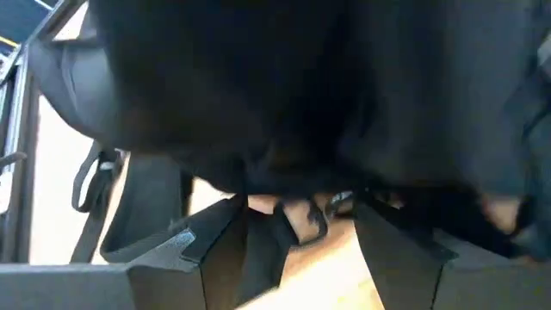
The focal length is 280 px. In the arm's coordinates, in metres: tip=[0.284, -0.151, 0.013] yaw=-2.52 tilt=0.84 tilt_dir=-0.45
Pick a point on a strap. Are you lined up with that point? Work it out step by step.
Strap: at (297, 220)
Where the gripper would land, going straight down: (321, 213)
Offset right in the image ≈ -0.013 m
Offset up in the image ≈ -0.002 m
Image right, in the arm's axes = (cos(yaw), sin(yaw)) = (cos(-2.52), sin(-2.52)) = (-0.813, -0.582)
Image up, in the arm's axes = (-sin(yaw), cos(yaw)) = (0.582, -0.813)
Move = offset right × image right + offset up × image up = -0.013 × (-0.813, -0.582) + (-0.002) × (0.582, -0.813) = (0.009, 0.009) m
Target = tip + move = (0.284, -0.151) + (0.009, 0.009) = (0.293, -0.142) m
Length of the move = √(0.009² + 0.009²) = 0.013 m
Lined up (within 0.02 m)? 0.013 < 0.02, so yes
